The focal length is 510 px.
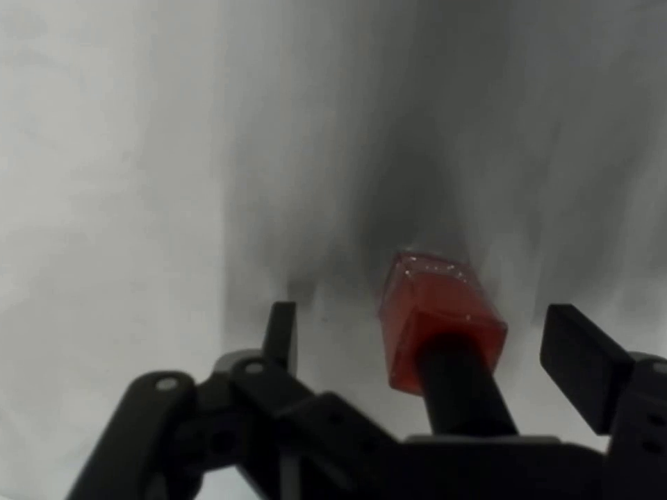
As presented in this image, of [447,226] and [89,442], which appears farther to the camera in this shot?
[89,442]

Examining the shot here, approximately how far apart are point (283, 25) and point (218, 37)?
2.0 cm

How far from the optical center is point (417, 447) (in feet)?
0.299

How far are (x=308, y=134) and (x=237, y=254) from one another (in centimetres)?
4.8

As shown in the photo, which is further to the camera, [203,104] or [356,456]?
[203,104]

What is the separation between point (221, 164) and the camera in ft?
0.540

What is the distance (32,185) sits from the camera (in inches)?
6.63

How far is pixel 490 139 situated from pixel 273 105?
0.068 metres

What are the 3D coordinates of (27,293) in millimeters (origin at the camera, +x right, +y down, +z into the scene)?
(-110, 16, 182)

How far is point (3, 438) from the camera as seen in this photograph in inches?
7.94

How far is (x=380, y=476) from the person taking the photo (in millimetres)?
77

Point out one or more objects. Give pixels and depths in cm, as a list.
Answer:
- red nail polish bottle (446,305): 13.5 cm

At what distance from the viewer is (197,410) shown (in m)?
0.110

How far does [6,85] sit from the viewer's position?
15.8 centimetres

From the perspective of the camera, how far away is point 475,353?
125mm

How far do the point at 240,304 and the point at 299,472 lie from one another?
90mm

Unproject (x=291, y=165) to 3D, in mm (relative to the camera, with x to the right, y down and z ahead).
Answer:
(-14, -27, 164)

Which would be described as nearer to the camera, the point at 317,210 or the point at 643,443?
the point at 643,443
